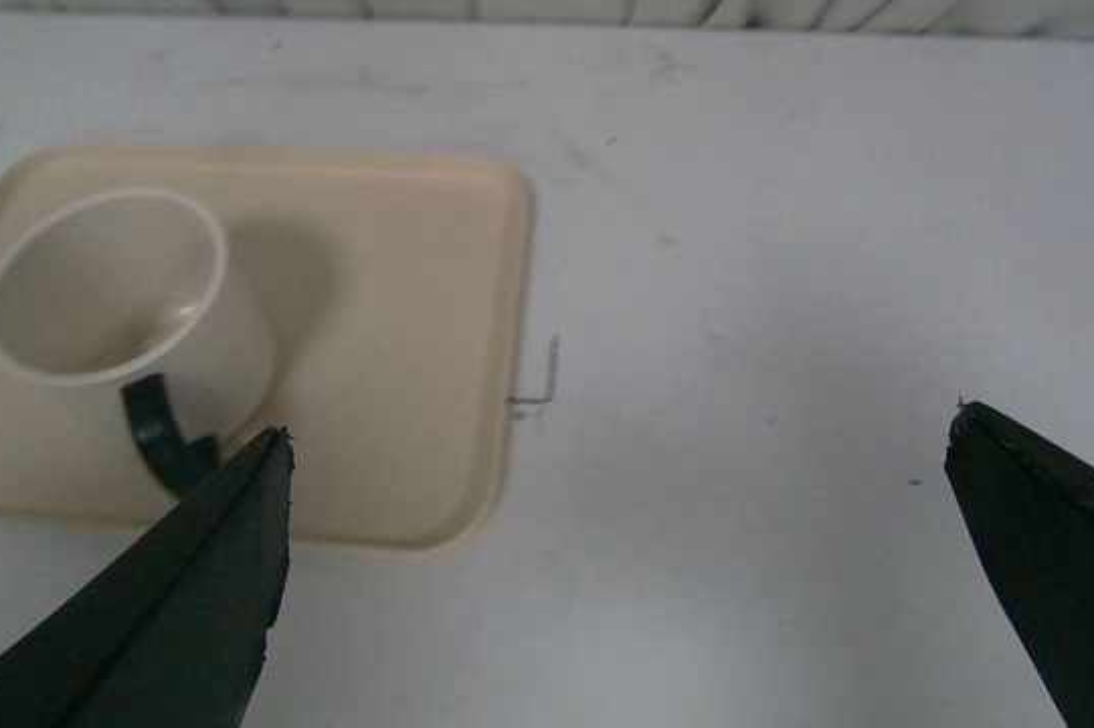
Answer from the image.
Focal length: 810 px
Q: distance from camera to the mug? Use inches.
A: 15.7 inches.
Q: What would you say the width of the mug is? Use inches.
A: 4.7 inches.
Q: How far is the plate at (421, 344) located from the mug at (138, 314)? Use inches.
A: 5.6 inches.
